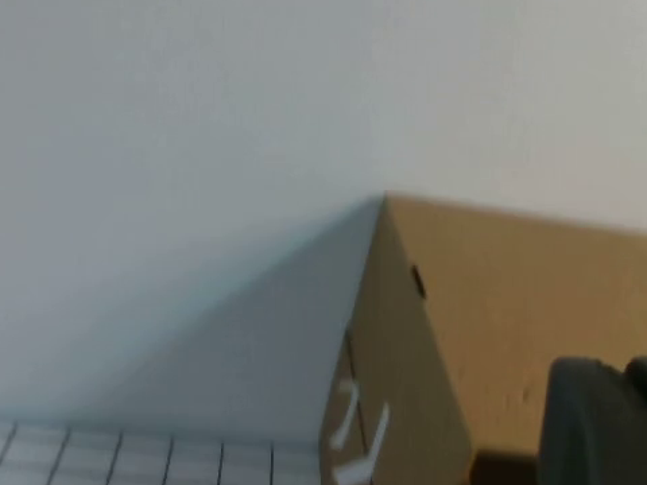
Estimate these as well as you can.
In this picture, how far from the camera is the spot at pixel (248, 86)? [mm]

560 mm

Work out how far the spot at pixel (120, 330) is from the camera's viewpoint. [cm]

65.5 cm

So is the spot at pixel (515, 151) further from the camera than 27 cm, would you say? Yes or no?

Yes

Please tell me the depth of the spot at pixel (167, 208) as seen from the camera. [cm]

60.2 cm

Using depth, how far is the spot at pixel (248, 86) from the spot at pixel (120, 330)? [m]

0.231 m

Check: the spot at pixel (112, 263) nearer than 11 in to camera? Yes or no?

No

